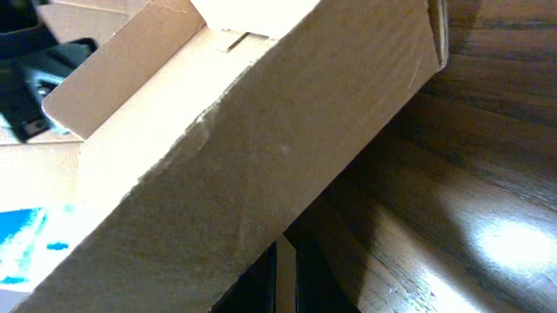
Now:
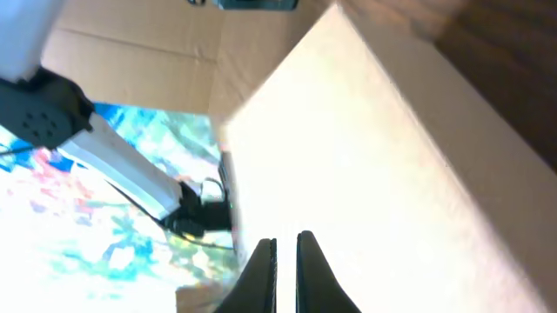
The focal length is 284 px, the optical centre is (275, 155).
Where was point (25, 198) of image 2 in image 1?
out of view
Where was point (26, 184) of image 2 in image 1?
out of view
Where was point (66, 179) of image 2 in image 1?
out of view
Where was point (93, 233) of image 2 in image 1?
out of view
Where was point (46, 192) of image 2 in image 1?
out of view
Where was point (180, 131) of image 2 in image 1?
hidden
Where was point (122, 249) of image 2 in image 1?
out of view
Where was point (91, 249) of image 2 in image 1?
out of view
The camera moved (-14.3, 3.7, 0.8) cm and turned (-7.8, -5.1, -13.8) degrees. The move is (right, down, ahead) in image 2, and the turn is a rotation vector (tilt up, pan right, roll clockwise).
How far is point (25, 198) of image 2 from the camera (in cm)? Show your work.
Same point in image 1: out of view, so can't triangulate
Depth ~ 88.5 cm
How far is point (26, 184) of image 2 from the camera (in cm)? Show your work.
Same point in image 1: out of view, so can't triangulate
Depth ~ 87.0 cm
